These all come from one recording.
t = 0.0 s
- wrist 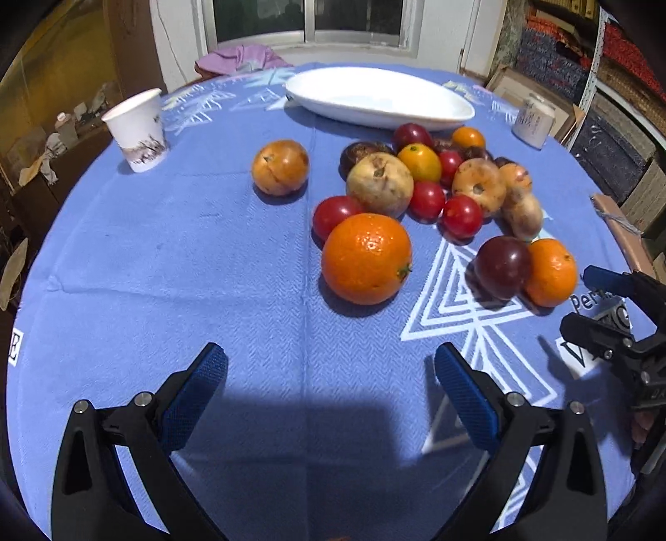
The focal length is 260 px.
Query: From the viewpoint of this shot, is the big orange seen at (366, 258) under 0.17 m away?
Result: Yes
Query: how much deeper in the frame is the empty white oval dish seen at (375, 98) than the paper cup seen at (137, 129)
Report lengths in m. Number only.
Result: 0.129
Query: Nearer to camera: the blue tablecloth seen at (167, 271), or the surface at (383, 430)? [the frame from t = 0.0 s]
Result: surface at (383, 430)
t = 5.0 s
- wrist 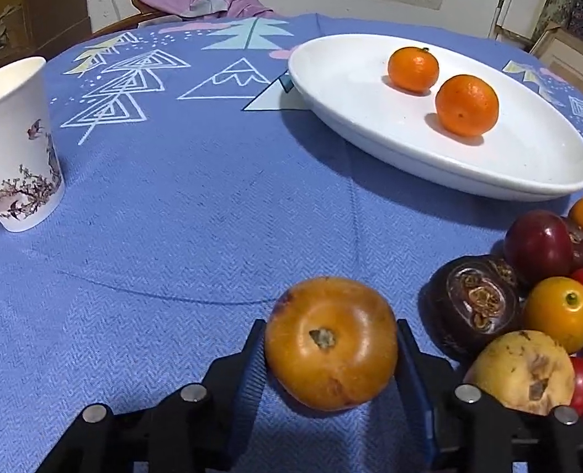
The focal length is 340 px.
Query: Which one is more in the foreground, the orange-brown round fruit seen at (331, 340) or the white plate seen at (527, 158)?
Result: orange-brown round fruit
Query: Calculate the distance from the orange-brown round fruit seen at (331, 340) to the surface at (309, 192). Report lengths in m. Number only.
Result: 0.104
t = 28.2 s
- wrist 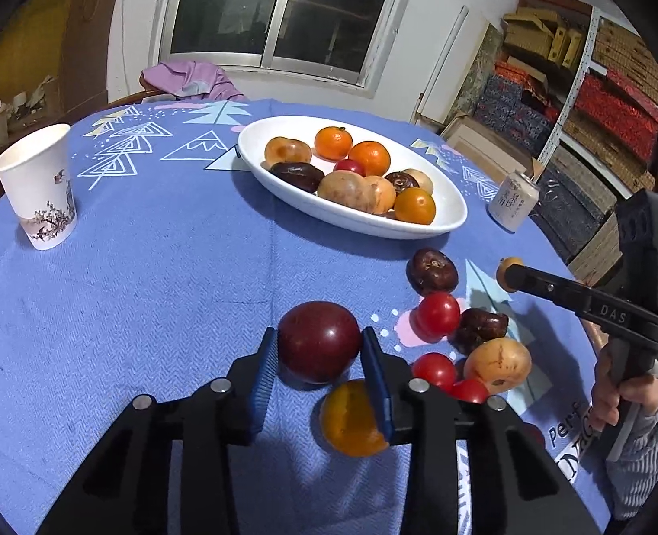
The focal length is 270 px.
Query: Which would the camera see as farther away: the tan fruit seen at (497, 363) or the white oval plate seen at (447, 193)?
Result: white oval plate
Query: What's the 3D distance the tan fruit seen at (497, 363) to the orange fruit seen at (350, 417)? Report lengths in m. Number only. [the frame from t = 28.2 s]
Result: 0.096
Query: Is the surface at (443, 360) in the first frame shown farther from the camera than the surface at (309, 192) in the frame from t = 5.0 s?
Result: No
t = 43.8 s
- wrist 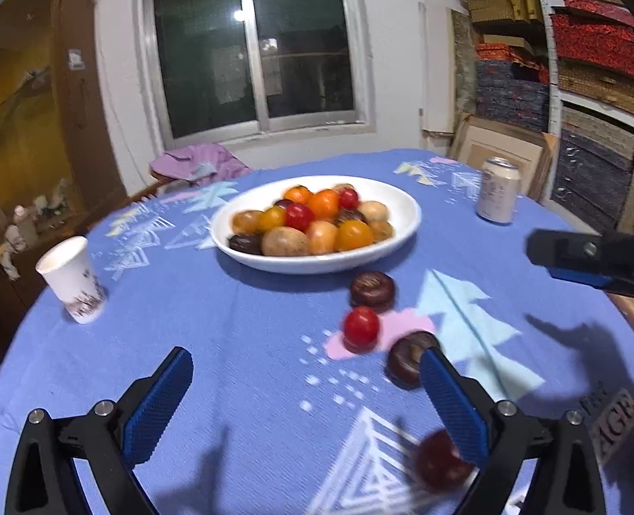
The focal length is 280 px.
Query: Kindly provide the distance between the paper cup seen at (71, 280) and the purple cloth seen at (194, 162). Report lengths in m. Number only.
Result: 0.940
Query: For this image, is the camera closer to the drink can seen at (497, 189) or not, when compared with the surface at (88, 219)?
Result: Yes
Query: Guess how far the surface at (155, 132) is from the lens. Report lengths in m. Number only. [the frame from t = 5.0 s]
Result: 0.221
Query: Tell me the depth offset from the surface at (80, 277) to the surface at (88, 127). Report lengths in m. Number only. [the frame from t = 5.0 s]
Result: 0.089
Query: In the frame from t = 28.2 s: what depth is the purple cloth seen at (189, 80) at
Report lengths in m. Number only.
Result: 0.696
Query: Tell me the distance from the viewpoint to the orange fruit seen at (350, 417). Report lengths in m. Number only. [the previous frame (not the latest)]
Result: 0.096
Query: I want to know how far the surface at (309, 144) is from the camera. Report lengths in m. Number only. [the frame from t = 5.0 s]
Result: 0.212
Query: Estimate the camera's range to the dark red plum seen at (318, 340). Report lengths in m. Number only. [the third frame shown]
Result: 0.110
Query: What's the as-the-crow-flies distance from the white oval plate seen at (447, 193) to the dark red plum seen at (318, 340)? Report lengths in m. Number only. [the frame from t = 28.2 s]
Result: 0.269
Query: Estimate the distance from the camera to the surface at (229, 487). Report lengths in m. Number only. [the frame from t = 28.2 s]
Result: 0.043
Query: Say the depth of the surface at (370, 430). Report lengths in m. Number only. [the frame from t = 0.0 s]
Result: 0.100
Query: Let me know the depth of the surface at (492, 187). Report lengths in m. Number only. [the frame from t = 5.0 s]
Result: 0.149
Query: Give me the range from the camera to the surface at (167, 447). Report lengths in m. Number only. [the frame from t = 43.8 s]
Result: 0.133
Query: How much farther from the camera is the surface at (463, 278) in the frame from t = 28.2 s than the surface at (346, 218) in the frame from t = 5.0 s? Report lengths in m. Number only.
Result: 0.060
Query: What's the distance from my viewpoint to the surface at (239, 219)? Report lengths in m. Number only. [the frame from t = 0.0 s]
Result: 0.172
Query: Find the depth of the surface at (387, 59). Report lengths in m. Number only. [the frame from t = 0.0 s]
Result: 1.002
